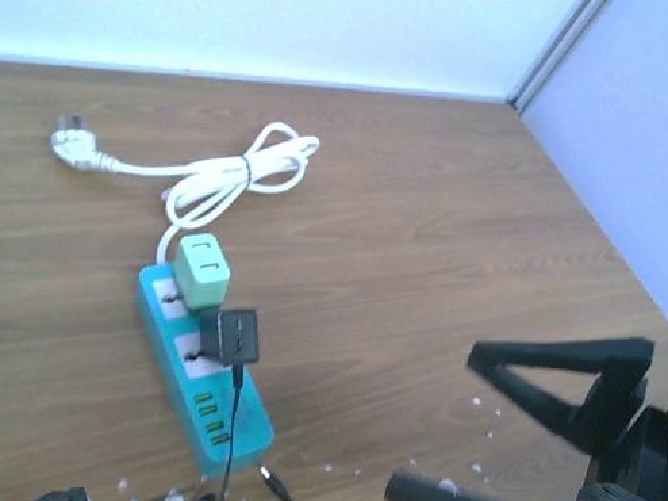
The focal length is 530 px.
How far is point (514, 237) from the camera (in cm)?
63.4
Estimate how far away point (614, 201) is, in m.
0.737
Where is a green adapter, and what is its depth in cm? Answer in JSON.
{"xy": [203, 270], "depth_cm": 35.6}
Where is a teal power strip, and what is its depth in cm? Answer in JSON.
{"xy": [215, 413], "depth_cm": 35.3}
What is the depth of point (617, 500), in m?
0.089
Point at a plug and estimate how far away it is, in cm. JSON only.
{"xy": [231, 335], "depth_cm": 32.8}
